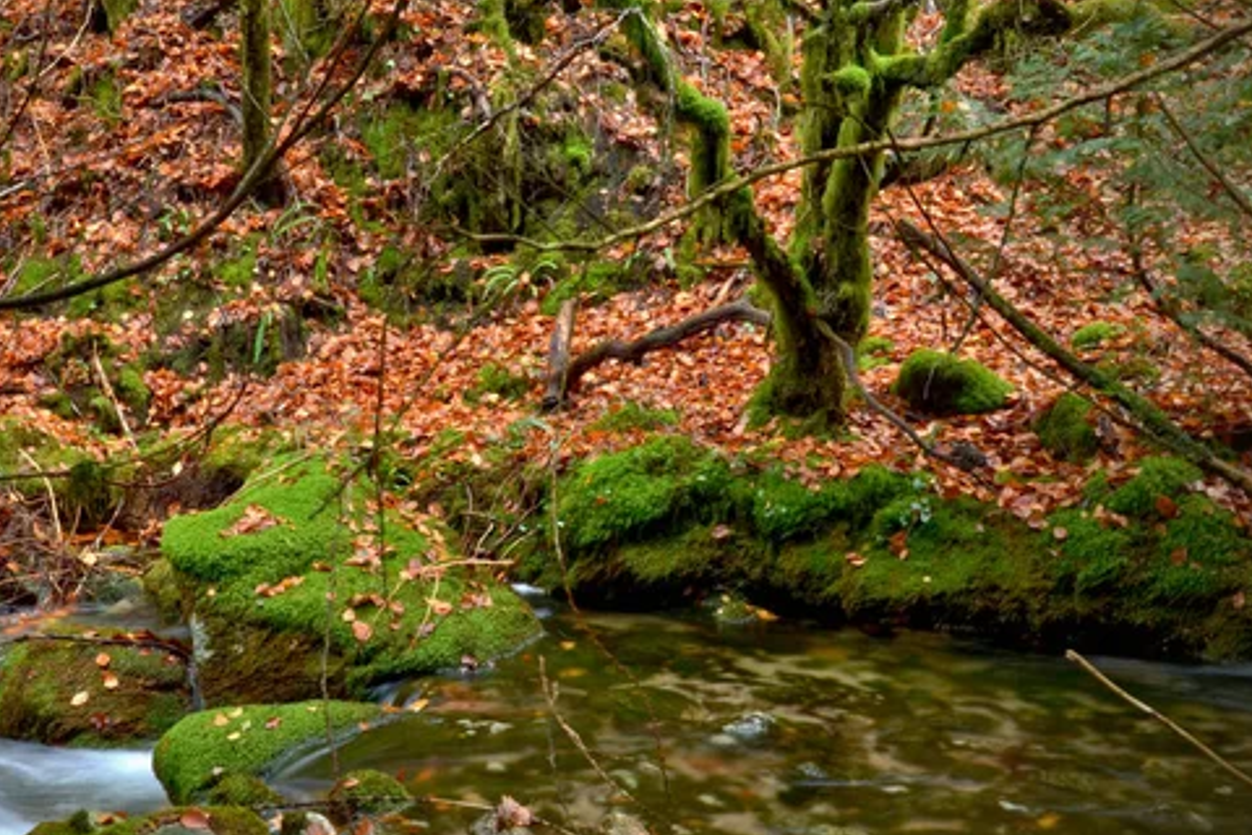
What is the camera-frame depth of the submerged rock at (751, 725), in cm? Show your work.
Edge pixels: (722, 734), (775, 721)
Physical size across the view ~ 26.0 cm
Size in the image = sqrt((775 - 722)**2 + (734 - 721)**2) = 55 px
Focal length ~ 1250 px
Depth = focal length * physical size / size in the image = 1250 * 26.0 / 55 = 590.9 cm
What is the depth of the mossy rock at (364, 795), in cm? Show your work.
Edge pixels: (327, 805), (409, 790)
Physical size across the view ~ 35.3 cm
Size in the image = sqrt((409 - 327)**2 + (805 - 790)**2) = 83 px
Depth = focal length * physical size / size in the image = 1250 * 35.3 / 83 = 531.6 cm
